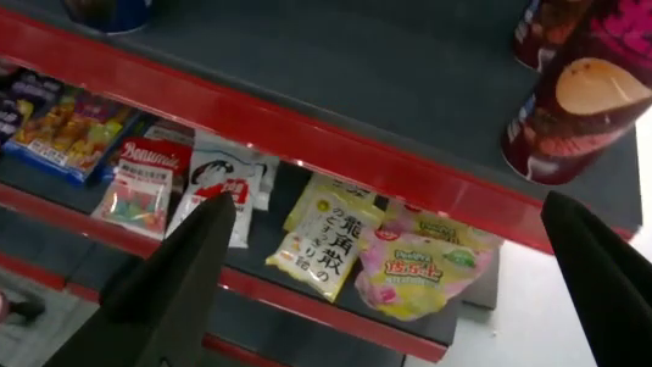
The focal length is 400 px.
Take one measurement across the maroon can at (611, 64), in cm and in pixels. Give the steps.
Actual size: about 6.0 cm
Endpoints: (576, 28), (650, 105)
Size in pixels = sqrt((650 - 576)^2 + (105 - 28)^2) = 107 px
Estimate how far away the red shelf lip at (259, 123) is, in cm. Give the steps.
Actual size: about 3.6 cm
Endpoints: (252, 144), (267, 102)
Size in pixels = sqrt((267 - 252)^2 + (144 - 102)^2) = 45 px
Depth = focal length * actual size / size in pixels = 400 * 3.6 / 45 = 32.0 cm
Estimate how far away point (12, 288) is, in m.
1.063
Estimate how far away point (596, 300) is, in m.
0.096
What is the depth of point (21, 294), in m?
1.060
